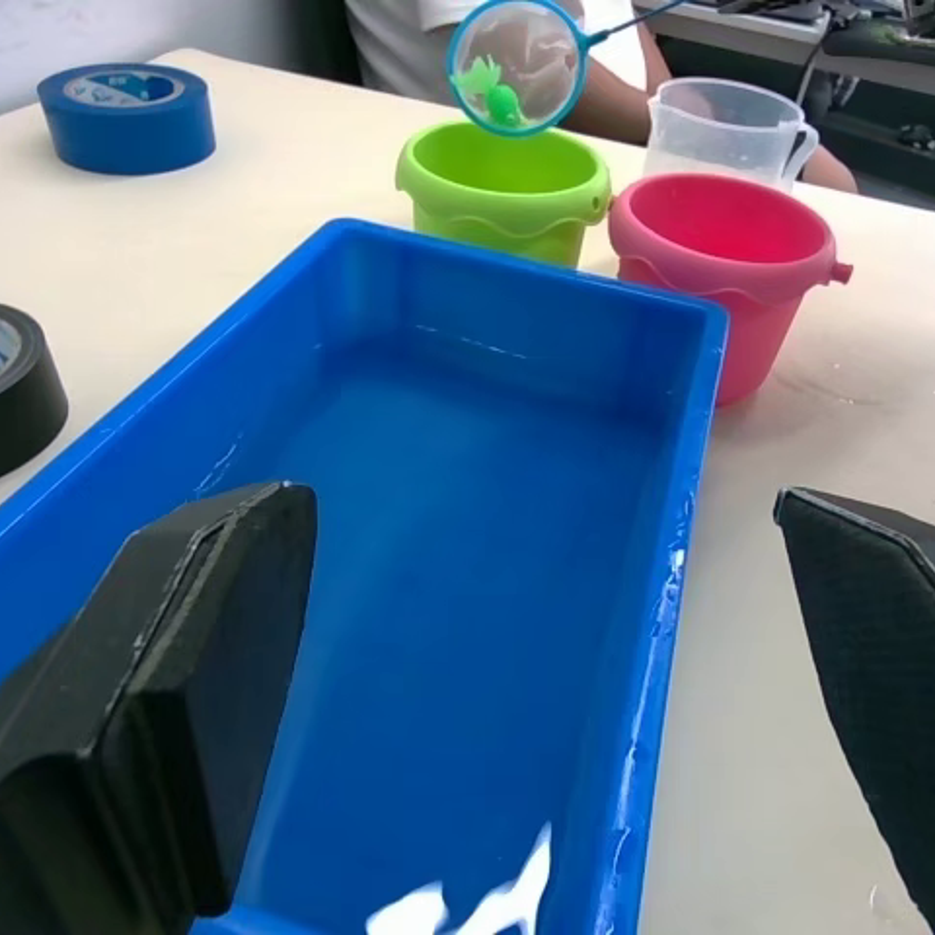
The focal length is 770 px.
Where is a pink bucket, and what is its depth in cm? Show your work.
Pixel: (733, 242)
Edges: (666, 176), (786, 332)
Span in the image = √((786 − 666)² + (332 − 176)²) = 197 px
Real span ≈ 10.6 cm
Distance = focal length × real span / span in the image = 770 × 10.6 / 197 = 41.4 cm
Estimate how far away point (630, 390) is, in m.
0.359
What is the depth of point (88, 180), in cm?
54.5
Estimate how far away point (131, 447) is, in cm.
24.6
